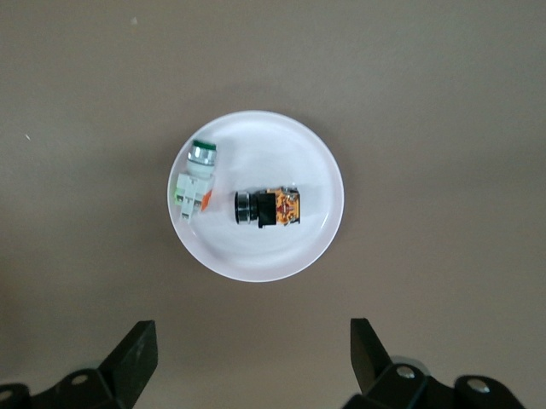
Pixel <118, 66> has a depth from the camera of 33.0 centimetres.
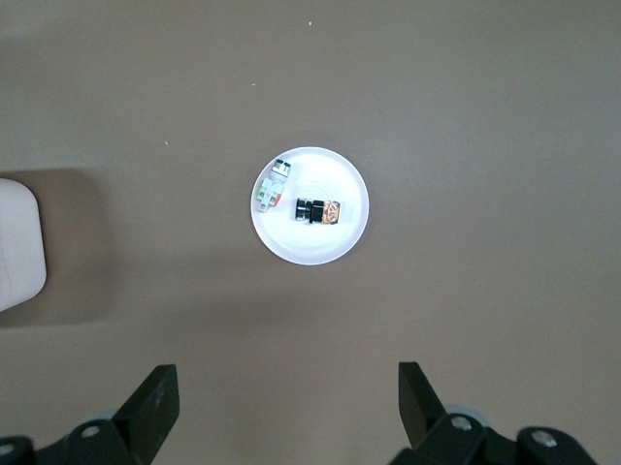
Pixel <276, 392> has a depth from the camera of 62.9 centimetres.
